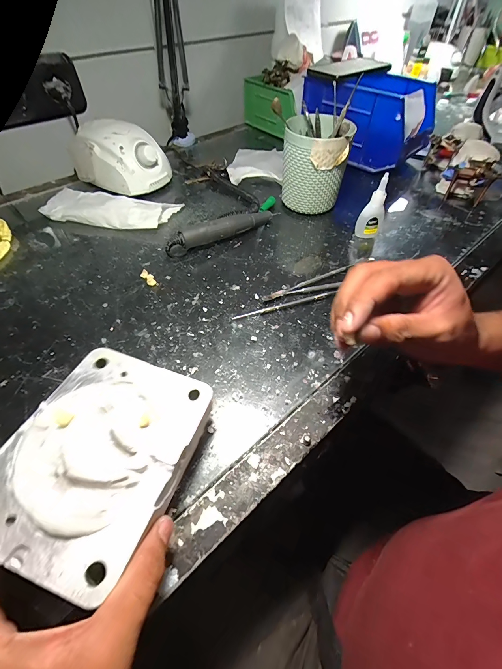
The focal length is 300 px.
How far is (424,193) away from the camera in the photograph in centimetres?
51.9

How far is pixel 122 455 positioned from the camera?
197 millimetres

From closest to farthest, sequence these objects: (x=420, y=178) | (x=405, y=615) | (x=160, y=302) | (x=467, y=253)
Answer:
1. (x=405, y=615)
2. (x=160, y=302)
3. (x=467, y=253)
4. (x=420, y=178)

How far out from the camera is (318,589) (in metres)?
0.376

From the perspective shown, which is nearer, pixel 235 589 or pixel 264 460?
pixel 264 460

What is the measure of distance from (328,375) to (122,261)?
0.306m

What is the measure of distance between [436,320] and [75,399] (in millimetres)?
263

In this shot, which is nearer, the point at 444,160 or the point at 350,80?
the point at 350,80

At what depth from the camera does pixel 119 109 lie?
2.474 ft

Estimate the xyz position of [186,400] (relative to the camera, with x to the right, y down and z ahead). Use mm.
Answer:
(-50, 51, 228)

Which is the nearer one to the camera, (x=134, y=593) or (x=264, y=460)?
(x=134, y=593)

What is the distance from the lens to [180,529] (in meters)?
0.217

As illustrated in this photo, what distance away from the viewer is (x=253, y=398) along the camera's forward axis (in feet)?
0.920

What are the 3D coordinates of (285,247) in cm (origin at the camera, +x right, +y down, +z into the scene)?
(5.0, -12.4, 42.4)

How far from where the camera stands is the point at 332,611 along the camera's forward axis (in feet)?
1.104

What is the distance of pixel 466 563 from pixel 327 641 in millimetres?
205

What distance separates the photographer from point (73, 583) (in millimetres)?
154

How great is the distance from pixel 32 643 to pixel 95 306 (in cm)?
28.9

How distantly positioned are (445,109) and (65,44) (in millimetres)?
955

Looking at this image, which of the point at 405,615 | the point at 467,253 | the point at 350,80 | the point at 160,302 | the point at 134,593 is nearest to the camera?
the point at 134,593

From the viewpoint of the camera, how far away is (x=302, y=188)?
0.436 metres

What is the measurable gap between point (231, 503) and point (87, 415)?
0.125 meters

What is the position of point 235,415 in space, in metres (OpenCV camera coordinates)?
(-0.014, 0.074, 0.270)
